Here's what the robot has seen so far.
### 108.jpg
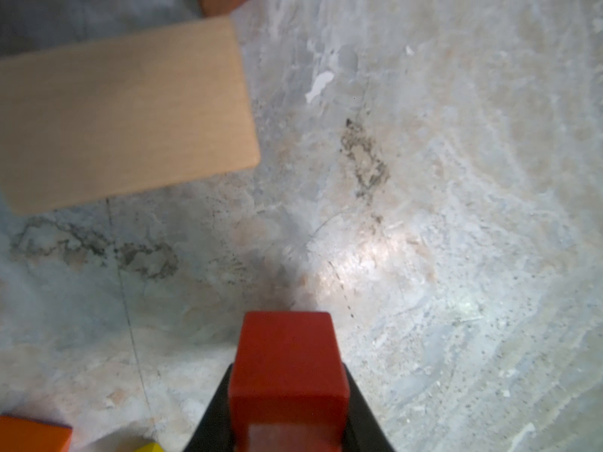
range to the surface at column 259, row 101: 8.3 centimeters
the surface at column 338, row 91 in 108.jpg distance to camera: 8.7 centimeters
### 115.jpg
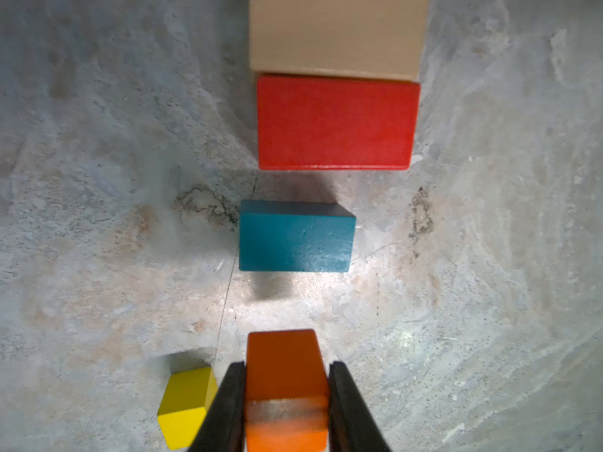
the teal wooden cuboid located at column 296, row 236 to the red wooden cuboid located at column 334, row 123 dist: 4.4 centimeters
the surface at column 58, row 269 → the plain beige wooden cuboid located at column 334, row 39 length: 15.7 centimeters
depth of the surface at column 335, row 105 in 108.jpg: 8.8 centimeters
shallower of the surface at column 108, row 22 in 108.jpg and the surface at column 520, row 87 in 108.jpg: The surface at column 108, row 22 in 108.jpg
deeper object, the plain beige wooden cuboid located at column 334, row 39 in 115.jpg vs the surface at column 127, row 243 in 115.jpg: The surface at column 127, row 243 in 115.jpg
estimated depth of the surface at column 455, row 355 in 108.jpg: 12.5 centimeters
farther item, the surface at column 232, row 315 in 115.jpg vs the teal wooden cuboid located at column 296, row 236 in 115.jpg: The surface at column 232, row 315 in 115.jpg
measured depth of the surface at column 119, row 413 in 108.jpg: 10.4 centimeters
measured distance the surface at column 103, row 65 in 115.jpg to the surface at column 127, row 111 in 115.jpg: 1.7 centimeters
